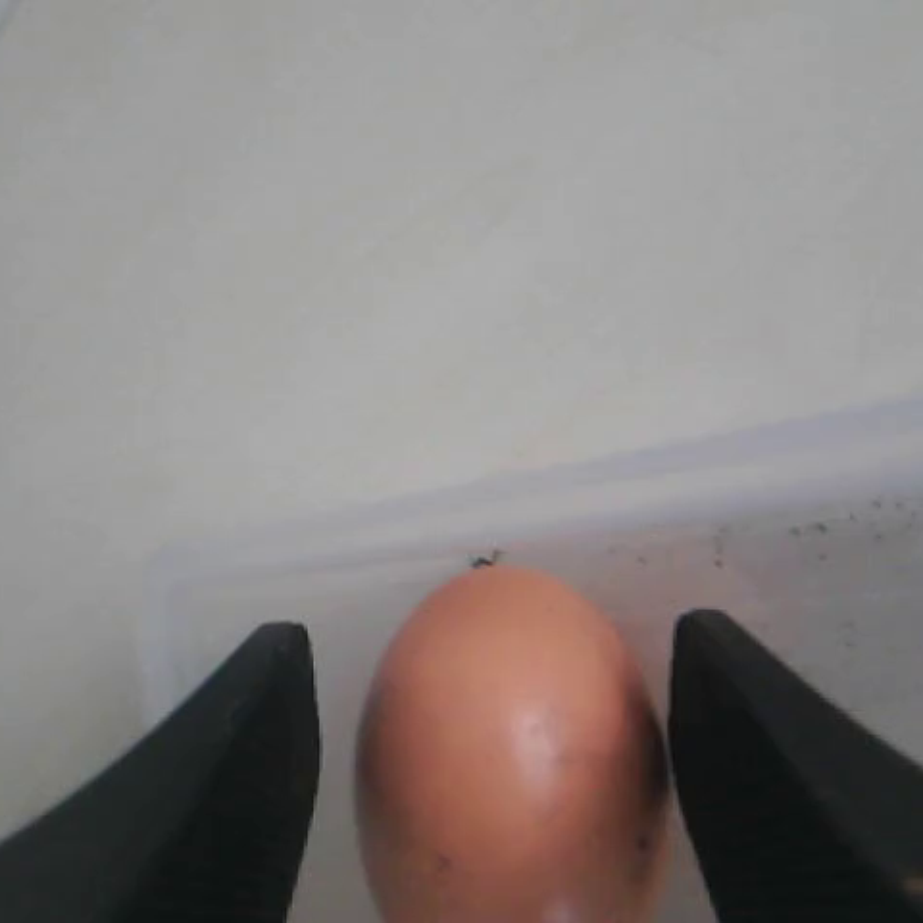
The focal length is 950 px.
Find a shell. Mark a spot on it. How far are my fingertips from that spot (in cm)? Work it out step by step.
Where the fingertips would meet: at (490, 689), depth ≈ 12.0 cm
Shell: at (508, 770), depth ≈ 10.5 cm
Ahead = object depth − fingertip depth = 10.5 − 12.0 = -1.5 cm
Right of the fingertips ≈ 0.2 cm
Down from the fingertips ≈ 0.4 cm
Total distance = √(ahead² + right² + down²) = √((-1.5)² + 0.2² + 0.4²) = 1.6 cm
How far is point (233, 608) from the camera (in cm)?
21.4
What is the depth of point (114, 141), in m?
0.248
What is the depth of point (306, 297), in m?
0.201
